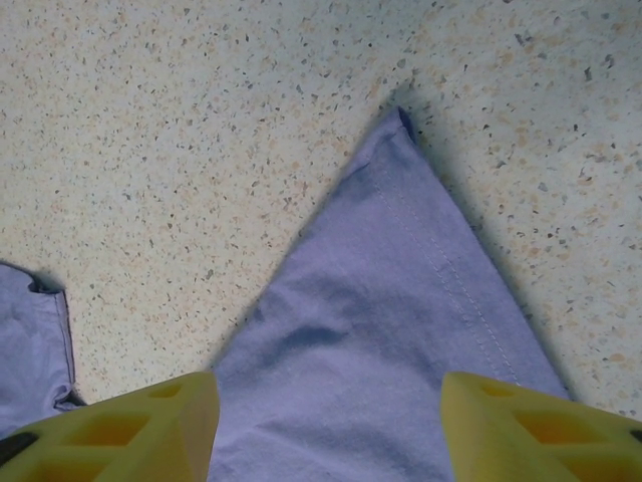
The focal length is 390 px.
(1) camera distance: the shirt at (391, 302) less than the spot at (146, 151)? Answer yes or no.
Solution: yes
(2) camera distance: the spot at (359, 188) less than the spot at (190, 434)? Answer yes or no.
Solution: no
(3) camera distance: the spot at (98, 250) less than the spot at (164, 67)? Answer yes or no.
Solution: no
